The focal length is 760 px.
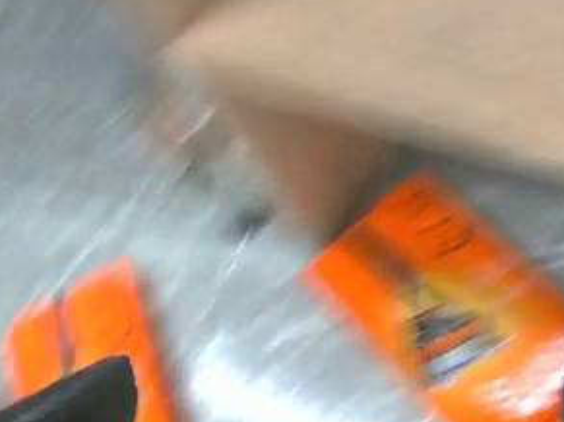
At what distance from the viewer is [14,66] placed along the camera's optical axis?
753mm

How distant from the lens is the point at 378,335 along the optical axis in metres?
0.453

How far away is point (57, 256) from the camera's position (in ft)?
2.018

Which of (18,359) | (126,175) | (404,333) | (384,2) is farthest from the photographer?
(126,175)

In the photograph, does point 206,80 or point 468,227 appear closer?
point 206,80

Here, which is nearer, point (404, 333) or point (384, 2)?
point (384, 2)

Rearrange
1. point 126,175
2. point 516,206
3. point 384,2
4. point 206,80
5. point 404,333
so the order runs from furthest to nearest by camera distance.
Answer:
point 126,175
point 516,206
point 404,333
point 206,80
point 384,2

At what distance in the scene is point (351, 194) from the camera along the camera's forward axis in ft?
1.711

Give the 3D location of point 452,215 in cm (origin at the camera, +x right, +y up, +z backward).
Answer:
(10.8, -0.3, -47.5)

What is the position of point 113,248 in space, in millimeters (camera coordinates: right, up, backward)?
(-127, -30, -597)

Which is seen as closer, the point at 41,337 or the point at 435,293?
the point at 435,293

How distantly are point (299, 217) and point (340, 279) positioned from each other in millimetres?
47

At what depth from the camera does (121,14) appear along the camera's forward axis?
28.84 inches

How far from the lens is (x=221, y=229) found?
1.861ft

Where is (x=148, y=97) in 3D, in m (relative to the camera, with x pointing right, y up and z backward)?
(-0.110, 0.093, -0.664)

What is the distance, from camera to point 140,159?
2.075 feet

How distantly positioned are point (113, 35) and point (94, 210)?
0.605 ft

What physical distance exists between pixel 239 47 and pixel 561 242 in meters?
0.243

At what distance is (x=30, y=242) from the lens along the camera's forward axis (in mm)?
633

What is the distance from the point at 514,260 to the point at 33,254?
381 millimetres

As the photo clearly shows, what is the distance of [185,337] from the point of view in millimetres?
533

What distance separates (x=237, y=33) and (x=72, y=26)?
45.2cm

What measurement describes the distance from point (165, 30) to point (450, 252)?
0.709 ft
